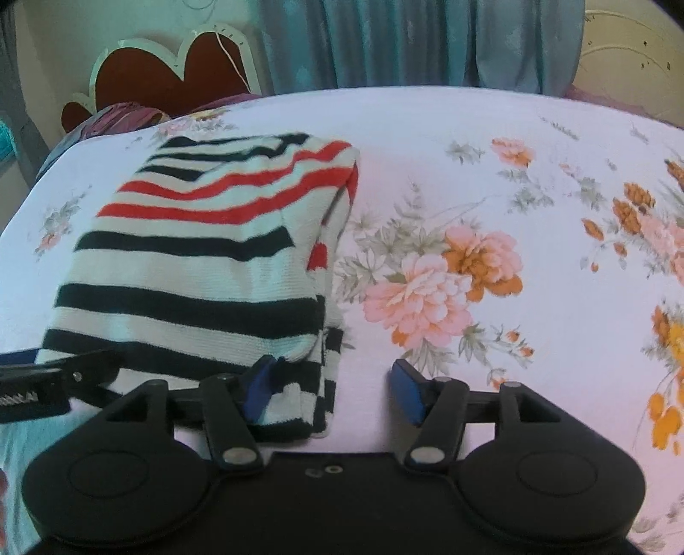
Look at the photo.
Input: Please tell me the depth of the red scalloped headboard at column 171, row 81 as seen from the camera.
Output: 49.0 inches
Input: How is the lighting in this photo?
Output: The scene is lit well enough to see the bed and the cloth on it clearly.
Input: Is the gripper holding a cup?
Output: No, there's no cup
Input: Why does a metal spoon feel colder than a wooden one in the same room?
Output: Metal conducts heat away from your hand faster than wood does.
Input: What is the depth value of the point at column 378, row 54?
Output: 44.2 inches
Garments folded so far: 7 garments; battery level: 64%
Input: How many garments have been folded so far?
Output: So far, 7 garments have been folded.
Input: How far is the red scalloped headboard at column 171, row 81 from the point at column 166, row 175?
Output: 61.8 inches
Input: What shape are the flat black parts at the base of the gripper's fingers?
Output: Round, like discs
Input: Need depth of the point at column 166, row 175 from the camera.
Output: 10.1 inches
